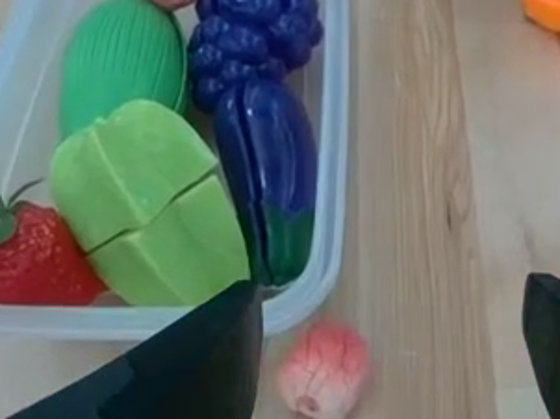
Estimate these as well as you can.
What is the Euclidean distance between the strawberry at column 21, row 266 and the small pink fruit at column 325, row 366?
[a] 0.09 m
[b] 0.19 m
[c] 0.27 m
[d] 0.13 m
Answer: [a] 0.09 m
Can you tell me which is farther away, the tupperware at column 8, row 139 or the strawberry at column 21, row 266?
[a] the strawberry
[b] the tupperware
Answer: [b] the tupperware
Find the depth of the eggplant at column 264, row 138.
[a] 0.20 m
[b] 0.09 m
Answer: [a] 0.20 m
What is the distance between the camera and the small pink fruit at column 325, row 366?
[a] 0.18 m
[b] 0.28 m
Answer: [a] 0.18 m
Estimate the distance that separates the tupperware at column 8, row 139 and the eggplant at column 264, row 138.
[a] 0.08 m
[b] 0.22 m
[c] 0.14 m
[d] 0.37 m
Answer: [a] 0.08 m
